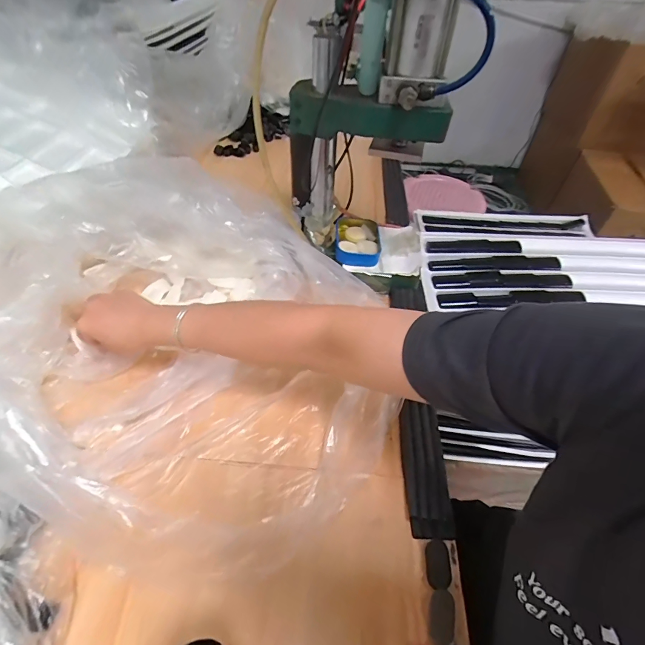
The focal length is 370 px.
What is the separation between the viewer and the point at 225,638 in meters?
0.30

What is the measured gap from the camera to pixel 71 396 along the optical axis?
1.472ft

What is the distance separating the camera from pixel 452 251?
0.70m

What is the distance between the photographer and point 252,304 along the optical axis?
37.1 centimetres

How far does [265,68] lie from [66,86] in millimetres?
551

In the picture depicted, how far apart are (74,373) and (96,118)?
480 millimetres

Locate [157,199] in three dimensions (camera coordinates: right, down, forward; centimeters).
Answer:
(-21.1, -15.8, 47.4)

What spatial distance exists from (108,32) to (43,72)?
0.13m

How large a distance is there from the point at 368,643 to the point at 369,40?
1.834 ft

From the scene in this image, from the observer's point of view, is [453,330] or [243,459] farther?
[243,459]

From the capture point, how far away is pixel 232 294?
1.769ft

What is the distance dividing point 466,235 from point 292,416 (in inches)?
20.16

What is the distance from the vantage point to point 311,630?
0.31 metres

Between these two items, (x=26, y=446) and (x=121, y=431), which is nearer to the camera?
(x=26, y=446)

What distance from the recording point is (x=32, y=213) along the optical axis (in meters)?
0.50

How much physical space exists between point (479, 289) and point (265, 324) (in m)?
0.44

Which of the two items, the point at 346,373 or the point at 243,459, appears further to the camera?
the point at 243,459

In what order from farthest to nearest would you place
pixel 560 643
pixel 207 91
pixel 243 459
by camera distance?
pixel 207 91 > pixel 243 459 > pixel 560 643

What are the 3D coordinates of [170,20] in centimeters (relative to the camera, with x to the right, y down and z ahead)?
(-33.6, -66.5, 81.3)

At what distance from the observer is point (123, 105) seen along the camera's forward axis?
0.62 metres

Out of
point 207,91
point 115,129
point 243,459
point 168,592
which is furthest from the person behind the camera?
point 207,91

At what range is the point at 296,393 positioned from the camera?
445mm

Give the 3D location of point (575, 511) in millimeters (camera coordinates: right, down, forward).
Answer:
(145, 108, 211)
